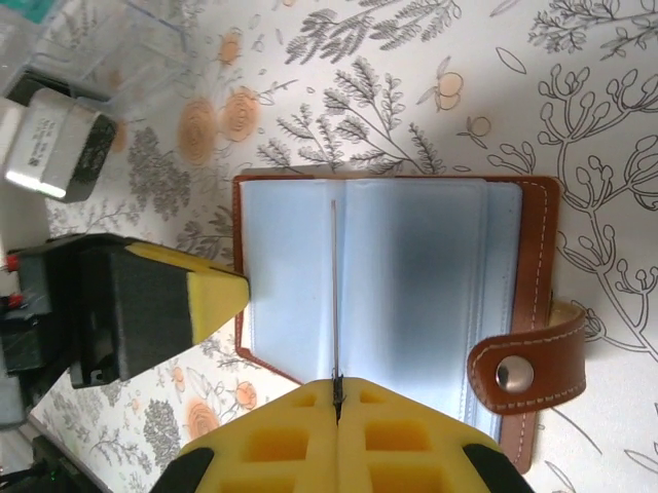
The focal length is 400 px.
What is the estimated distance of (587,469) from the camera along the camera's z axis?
5.11 inches

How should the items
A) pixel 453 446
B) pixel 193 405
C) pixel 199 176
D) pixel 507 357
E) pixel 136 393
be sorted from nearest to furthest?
pixel 453 446 < pixel 507 357 < pixel 199 176 < pixel 193 405 < pixel 136 393

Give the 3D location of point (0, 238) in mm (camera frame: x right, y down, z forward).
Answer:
(-138, -3, 165)

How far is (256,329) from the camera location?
211 mm

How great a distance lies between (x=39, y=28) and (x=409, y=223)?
0.952 feet

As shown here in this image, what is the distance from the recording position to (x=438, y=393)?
0.491ft

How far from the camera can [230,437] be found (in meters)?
0.065

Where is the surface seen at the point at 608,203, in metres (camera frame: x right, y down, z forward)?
(0.084, -0.013, 0.121)

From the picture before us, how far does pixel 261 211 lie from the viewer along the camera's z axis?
0.202 m

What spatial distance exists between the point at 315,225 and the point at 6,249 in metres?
0.131

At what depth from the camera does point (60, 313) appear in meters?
0.165

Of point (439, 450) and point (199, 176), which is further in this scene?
point (199, 176)

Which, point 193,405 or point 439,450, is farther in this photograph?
point 193,405

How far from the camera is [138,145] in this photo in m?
0.291

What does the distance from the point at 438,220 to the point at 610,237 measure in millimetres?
52

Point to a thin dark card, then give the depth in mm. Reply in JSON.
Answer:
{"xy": [335, 298], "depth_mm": 176}

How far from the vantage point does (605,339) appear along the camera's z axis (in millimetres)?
124

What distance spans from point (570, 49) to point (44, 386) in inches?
9.10
